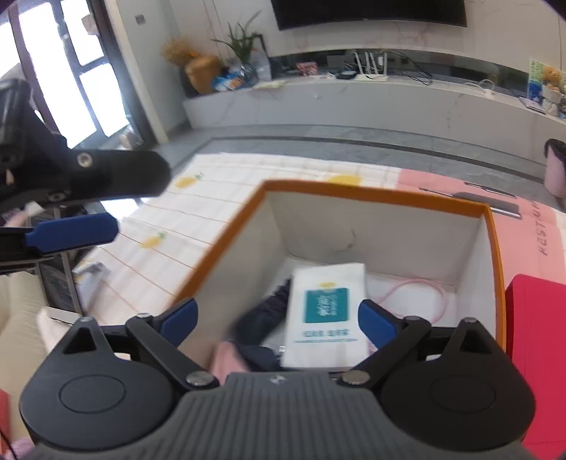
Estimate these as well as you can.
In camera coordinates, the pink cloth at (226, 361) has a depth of 0.202 m.
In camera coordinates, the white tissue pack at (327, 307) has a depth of 0.207 m.
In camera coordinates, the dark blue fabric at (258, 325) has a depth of 0.241 m.
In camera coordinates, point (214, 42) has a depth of 1.698 m.
